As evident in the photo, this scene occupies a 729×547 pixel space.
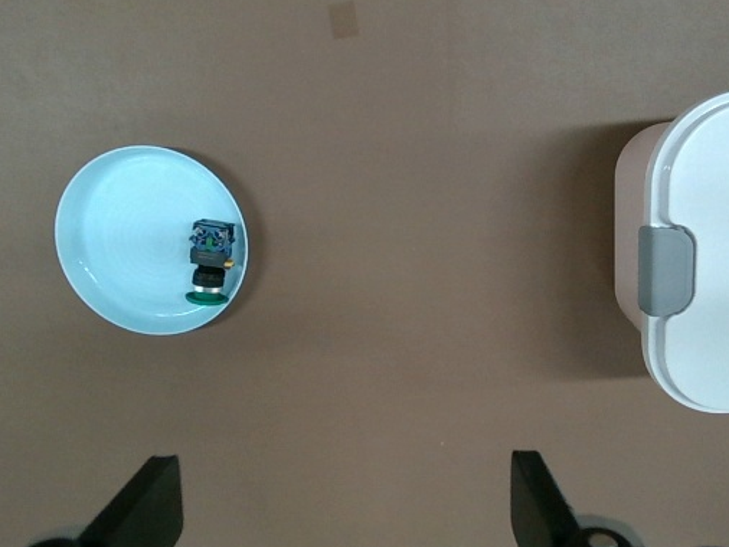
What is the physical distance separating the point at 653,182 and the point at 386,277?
260 mm

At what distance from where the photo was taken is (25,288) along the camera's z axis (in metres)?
0.574

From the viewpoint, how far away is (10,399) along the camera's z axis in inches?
23.92

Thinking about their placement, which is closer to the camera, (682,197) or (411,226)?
(682,197)

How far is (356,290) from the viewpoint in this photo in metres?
0.557

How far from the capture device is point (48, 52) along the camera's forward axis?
513 mm

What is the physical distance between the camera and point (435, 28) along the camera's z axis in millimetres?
489

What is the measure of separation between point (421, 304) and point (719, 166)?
0.939ft

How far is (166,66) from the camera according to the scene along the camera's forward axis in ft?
1.675

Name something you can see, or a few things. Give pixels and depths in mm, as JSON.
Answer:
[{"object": "small blue-and-black switch", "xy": [211, 256], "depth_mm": 524}]

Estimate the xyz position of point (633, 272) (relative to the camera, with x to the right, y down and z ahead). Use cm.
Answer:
(20.9, -0.1, 42.5)

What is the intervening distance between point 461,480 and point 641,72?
447 millimetres

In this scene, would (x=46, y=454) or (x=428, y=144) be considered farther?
(x=46, y=454)

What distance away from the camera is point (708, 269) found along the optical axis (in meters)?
0.380

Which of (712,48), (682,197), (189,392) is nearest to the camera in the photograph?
(682,197)

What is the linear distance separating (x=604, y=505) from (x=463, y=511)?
0.154 m

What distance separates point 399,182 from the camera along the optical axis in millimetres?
527

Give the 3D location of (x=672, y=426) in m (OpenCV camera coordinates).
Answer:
(0.323, 0.161, 0.578)
